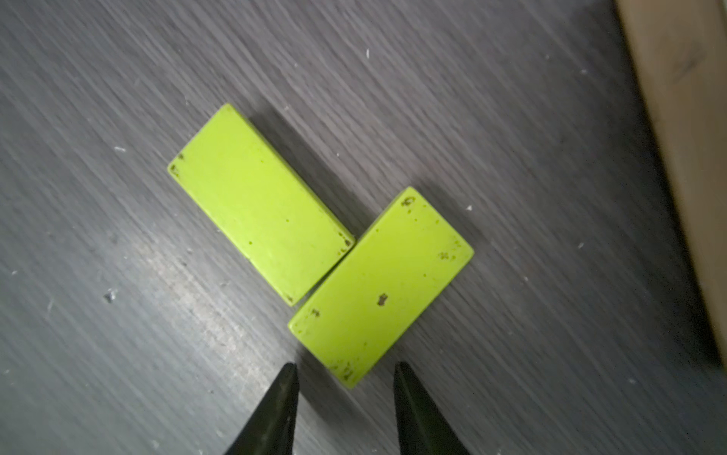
**Question:** In this picture, how far from the camera is the point at (338, 76)? [m]
**Answer:** 0.093

**Question:** What's the z-distance of the point at (79, 397) from the camera? [m]
**Answer:** 0.100

**Question:** Quick one: depth of the point at (304, 276)? [m]
**Answer:** 0.082

**Question:** The point at (133, 52) and the point at (79, 397): distance? [m]
**Answer:** 0.126

**Question:** What distance is the point at (300, 36) from the camera at? [m]
**Answer:** 0.093

**Question:** The point at (133, 52) is how far from the camera? [m]
**Answer:** 0.095

